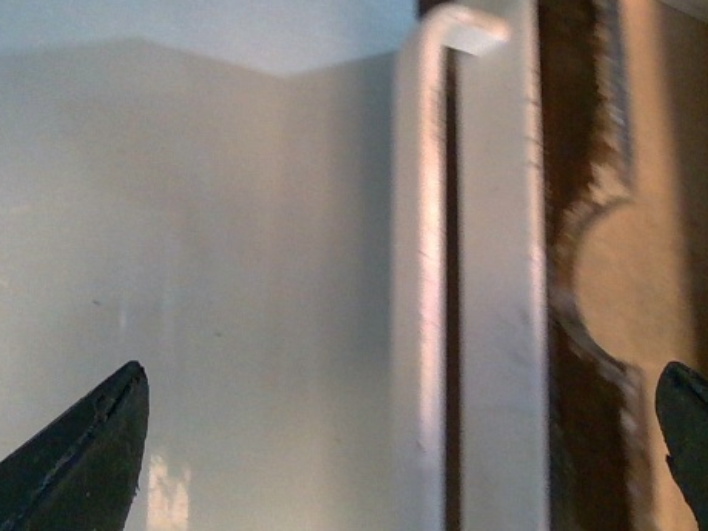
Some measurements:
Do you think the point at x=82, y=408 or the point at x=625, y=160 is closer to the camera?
point at x=82, y=408
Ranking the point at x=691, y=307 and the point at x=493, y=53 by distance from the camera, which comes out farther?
point at x=691, y=307
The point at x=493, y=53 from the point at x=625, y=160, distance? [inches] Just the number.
2.0
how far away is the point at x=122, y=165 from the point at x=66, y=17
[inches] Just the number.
2.8
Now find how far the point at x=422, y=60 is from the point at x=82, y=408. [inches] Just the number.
5.2
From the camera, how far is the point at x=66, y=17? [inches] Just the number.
10.6
